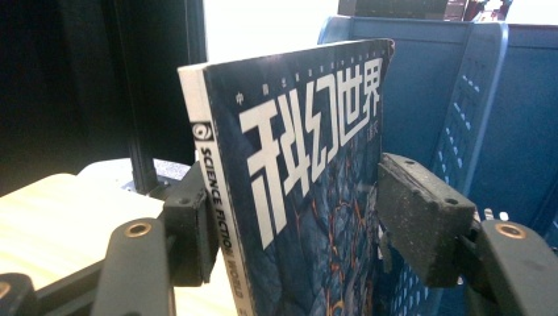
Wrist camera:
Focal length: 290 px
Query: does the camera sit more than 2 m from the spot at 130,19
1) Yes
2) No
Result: 2
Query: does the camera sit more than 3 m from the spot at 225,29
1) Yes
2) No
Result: 2
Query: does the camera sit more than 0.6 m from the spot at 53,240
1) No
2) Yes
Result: 1
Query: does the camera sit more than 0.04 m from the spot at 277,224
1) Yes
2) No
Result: 1
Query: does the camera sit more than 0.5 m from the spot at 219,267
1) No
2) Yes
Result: 1
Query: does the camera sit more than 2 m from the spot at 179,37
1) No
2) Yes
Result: 1
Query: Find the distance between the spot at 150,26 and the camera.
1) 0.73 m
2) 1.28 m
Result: 2
